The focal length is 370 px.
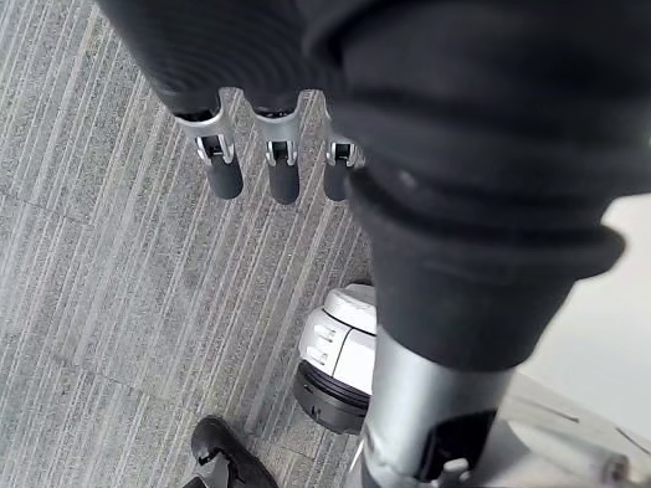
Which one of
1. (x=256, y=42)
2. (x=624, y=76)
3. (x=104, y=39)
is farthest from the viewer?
(x=104, y=39)

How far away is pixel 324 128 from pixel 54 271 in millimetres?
504

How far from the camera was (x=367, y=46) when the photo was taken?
2.42 inches

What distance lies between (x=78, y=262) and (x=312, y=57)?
2.304 feet

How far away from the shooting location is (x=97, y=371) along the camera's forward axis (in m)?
0.653

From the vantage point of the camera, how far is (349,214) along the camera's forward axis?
597 millimetres

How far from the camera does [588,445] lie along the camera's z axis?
0.121 m

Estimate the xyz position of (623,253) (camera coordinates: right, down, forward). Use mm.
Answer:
(60, 2, 73)

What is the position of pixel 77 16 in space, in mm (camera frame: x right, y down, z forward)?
(-399, -367, 621)

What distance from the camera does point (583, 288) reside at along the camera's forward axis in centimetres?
33.8

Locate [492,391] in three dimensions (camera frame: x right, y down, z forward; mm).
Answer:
(37, 33, 82)

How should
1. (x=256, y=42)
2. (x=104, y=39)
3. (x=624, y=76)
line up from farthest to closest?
1. (x=104, y=39)
2. (x=256, y=42)
3. (x=624, y=76)

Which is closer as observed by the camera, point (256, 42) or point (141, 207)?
point (256, 42)

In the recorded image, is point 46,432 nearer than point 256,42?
No

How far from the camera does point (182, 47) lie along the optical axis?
0.080 meters

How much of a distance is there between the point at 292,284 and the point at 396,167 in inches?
21.86

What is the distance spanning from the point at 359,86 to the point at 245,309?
587 mm

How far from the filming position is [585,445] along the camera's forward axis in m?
0.121

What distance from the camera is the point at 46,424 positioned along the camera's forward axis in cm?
67.0

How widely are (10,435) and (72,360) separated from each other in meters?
0.181

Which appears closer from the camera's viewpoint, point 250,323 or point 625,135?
point 625,135

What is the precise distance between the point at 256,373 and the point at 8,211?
490 millimetres

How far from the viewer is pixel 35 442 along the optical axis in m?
0.674
